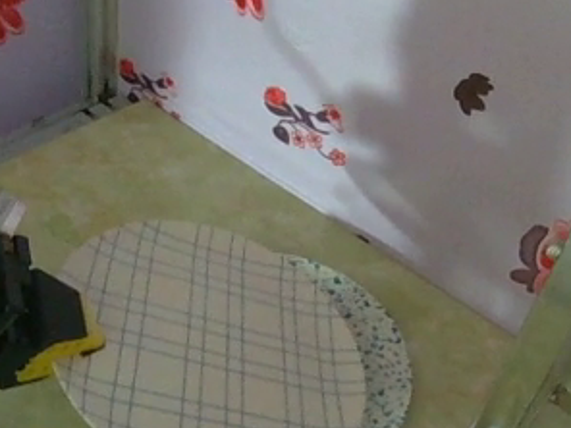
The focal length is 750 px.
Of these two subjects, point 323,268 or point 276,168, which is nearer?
point 323,268

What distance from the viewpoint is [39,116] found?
0.942m

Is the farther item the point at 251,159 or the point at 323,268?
the point at 251,159

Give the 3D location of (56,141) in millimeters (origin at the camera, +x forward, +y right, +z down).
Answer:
(860, -252, -82)

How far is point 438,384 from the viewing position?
2.218ft

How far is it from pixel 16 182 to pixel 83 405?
345mm

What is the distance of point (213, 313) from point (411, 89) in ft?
0.877

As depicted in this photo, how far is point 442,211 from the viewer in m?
0.720

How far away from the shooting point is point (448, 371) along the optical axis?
27.11 inches

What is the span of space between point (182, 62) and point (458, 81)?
358 mm

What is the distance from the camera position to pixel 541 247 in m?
0.664

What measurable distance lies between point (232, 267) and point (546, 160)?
296mm

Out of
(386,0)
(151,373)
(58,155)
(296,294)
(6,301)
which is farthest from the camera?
(58,155)

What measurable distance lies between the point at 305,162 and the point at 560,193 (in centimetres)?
28.6

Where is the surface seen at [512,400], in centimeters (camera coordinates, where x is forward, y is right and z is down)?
(34.8, 10.6, 8.7)

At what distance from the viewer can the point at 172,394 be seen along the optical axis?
58.5 centimetres

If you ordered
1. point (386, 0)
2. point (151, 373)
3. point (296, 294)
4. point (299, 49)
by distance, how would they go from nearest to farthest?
1. point (151, 373)
2. point (386, 0)
3. point (296, 294)
4. point (299, 49)

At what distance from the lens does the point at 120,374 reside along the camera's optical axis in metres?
0.572

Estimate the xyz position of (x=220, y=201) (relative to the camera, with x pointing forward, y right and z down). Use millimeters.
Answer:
(819, -68, -14)

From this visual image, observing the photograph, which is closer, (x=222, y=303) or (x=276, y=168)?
(x=222, y=303)

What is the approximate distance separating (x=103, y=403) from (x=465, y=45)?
0.400m

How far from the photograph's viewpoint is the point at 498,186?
665mm

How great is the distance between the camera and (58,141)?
860 millimetres
